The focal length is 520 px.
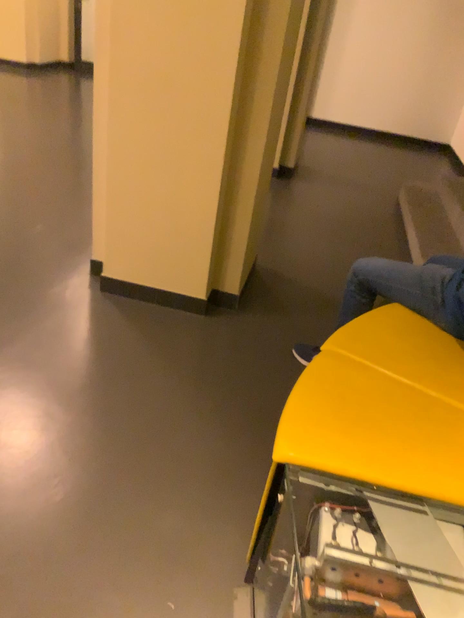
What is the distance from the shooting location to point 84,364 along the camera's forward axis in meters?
2.12

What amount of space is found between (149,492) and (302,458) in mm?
661

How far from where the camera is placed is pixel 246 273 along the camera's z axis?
269 centimetres

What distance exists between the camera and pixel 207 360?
228 centimetres

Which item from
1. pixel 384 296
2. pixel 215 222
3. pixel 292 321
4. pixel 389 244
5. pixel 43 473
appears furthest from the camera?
pixel 389 244

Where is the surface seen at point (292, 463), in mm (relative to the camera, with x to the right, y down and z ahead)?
(140, 370, 1188)

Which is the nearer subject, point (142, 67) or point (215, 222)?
point (142, 67)

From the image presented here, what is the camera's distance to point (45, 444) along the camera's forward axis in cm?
173

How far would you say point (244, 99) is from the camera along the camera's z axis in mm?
2160

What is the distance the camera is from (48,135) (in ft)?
14.8

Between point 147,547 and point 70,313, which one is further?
point 70,313

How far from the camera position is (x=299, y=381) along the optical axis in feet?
4.71

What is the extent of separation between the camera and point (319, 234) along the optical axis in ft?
12.3

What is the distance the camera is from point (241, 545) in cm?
152

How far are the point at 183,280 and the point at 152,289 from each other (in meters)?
0.18

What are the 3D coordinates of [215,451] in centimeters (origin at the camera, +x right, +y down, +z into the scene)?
(-6, 53, 183)

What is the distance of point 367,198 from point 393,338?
313 cm

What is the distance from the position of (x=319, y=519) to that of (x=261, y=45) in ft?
5.70

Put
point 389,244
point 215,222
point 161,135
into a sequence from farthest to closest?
point 389,244 → point 215,222 → point 161,135

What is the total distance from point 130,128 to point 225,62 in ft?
1.58

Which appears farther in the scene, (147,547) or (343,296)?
(343,296)

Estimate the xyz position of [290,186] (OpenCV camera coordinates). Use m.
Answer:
(0.52, -1.03, 4.60)

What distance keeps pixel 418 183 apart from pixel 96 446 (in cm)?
415
